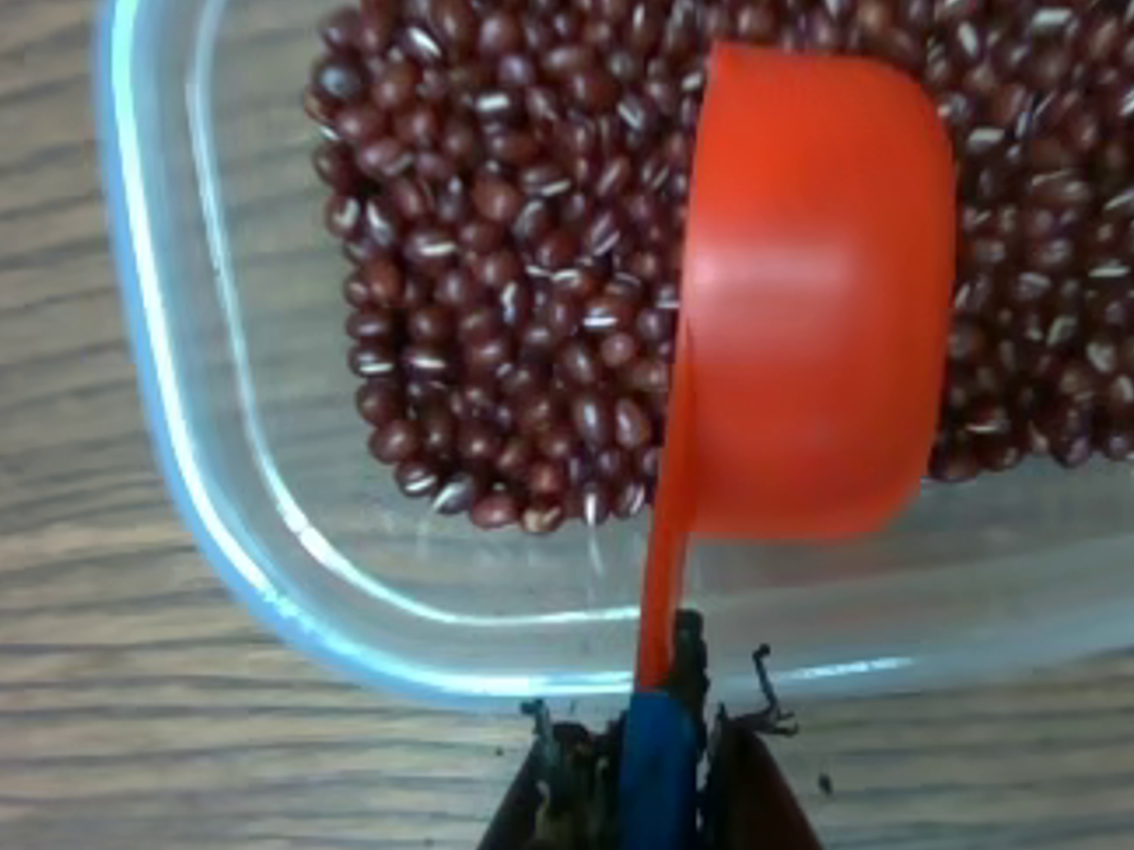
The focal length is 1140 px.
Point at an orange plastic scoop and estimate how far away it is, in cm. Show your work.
Position in the image: (817, 250)
Edge pixels: (676, 364), (940, 395)
Size in pixels = sqrt((940 - 676)^2 + (395 - 364)^2) = 266 px
Physical size: about 3.0 cm
Depth = focal length * physical size / size in pixels = 1140 * 3.0 / 266 = 12.9 cm
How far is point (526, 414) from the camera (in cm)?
17.1
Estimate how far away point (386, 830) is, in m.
0.21
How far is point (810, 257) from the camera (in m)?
0.12
